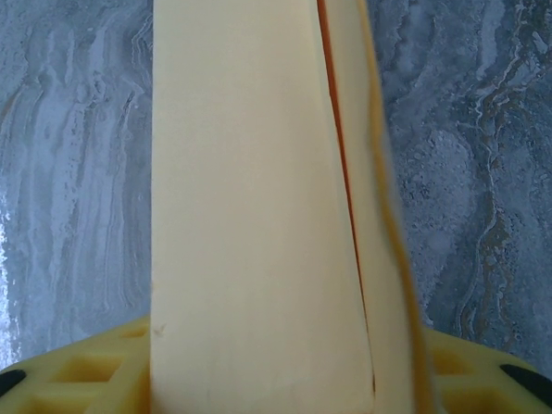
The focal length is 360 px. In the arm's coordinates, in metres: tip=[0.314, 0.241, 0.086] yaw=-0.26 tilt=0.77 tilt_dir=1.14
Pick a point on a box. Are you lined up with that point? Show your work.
Box: at (256, 202)
Where the gripper would land if lowered vertically: (260, 329)
Gap right in the picture ~ -0.005 m
Gap up in the picture ~ 0.024 m
Picture right, in the arm's axes = (cos(yaw), sin(yaw)) = (cos(-0.26), sin(-0.26)) = (0.966, -0.257)
Picture up, in the arm's axes = (-sin(yaw), cos(yaw)) = (0.257, 0.966)
Move = gap right * picture right + gap up * picture up = -0.005 * (0.966, -0.257) + 0.024 * (0.257, 0.966) = (0.001, 0.024) m
Goal = tip + move = (0.314, 0.241) + (0.001, 0.024) = (0.315, 0.265) m
Distance to move = sqrt(0.001**2 + 0.024**2) = 0.024 m
Lined up (within 0.02 m)? 0.024 >= 0.02, so no
